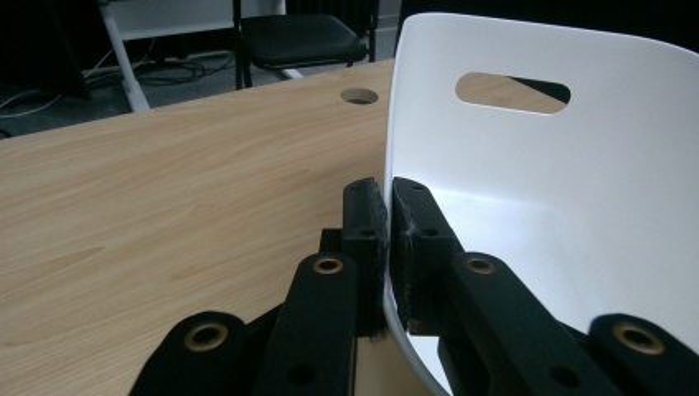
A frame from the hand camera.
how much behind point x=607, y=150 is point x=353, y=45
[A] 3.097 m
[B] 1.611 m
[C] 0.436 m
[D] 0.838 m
D

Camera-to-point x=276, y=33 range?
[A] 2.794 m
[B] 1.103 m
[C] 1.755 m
B

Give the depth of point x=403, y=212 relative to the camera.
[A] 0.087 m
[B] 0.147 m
A

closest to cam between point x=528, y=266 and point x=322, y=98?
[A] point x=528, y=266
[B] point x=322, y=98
A

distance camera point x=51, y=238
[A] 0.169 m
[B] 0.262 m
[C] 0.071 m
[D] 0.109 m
B

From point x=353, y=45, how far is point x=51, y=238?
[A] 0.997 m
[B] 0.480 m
A

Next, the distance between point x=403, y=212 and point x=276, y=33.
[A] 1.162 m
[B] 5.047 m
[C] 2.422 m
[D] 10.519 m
A

